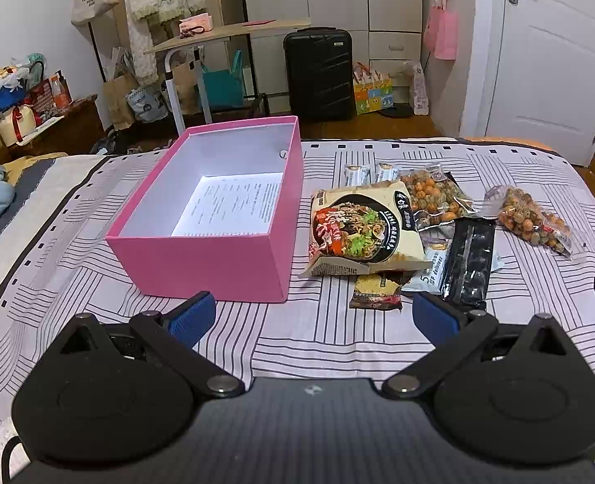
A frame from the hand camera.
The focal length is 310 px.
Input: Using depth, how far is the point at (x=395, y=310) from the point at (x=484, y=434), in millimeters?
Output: 290
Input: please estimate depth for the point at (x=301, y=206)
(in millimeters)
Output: 469
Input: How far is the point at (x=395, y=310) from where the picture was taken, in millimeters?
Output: 318
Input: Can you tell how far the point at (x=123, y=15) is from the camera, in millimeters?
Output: 1234
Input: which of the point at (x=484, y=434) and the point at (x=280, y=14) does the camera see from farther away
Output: point at (x=280, y=14)
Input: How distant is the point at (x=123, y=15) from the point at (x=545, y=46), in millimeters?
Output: 2280
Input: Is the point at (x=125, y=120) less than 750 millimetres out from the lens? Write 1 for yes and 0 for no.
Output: 0
